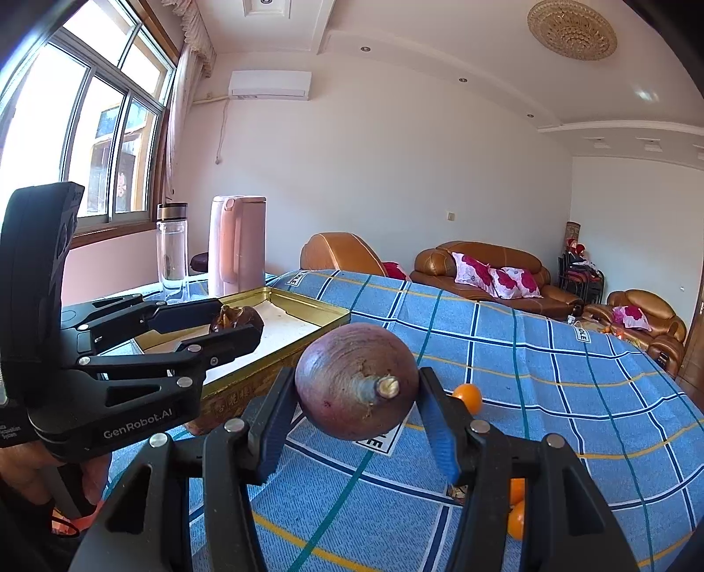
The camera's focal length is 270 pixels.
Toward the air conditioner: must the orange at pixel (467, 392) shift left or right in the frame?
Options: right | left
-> left
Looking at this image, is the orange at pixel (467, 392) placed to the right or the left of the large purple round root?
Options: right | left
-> right
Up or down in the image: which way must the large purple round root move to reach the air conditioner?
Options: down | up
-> up
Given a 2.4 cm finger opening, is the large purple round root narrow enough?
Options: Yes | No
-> No
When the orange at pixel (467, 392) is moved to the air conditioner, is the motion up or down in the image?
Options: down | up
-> up
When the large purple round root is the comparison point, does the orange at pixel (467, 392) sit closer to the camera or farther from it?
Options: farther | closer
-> farther
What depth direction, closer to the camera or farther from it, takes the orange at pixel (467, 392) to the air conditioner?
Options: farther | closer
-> farther
